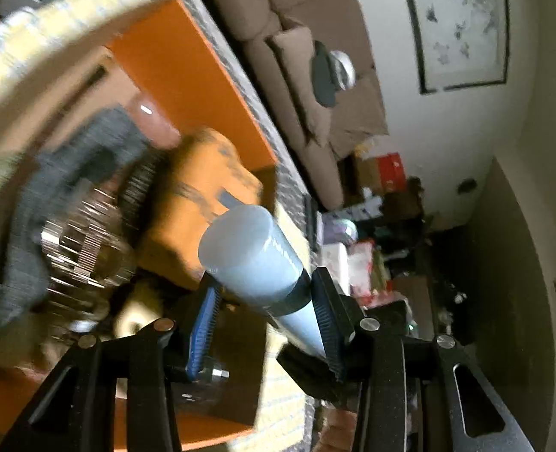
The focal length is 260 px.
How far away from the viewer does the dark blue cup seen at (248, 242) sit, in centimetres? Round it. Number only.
no dark blue cup visible

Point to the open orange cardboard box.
(190, 59)

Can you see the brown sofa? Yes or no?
yes

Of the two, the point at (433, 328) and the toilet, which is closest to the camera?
no toilet in this image

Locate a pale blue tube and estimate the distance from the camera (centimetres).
(255, 256), 9 cm

